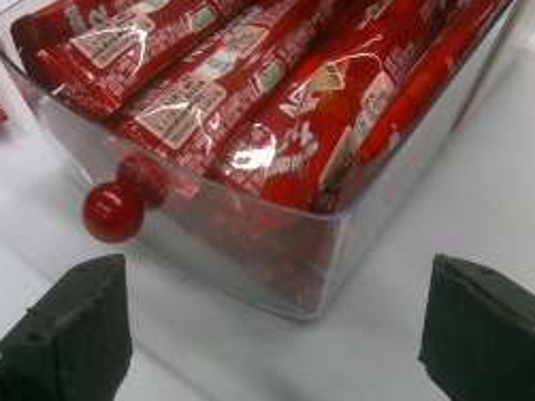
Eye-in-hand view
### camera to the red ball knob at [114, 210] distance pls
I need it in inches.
5.0 inches from the camera.

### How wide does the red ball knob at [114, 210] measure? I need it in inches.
roughly 0.7 inches

